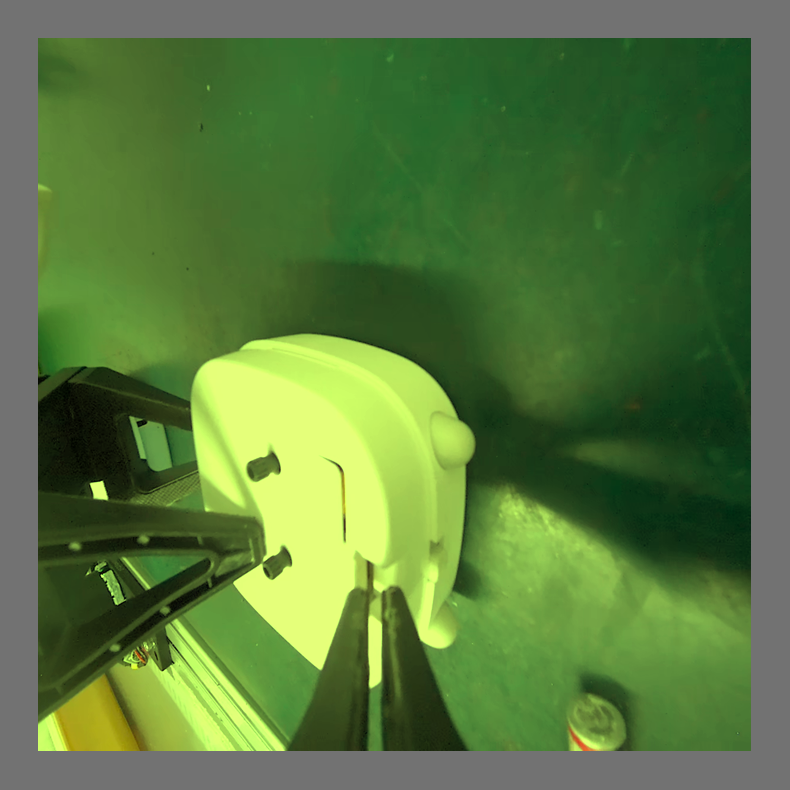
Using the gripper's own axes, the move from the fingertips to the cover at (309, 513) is 1.6 centimeters to the left, 0.7 centimeters up and 2.5 centimeters forward.
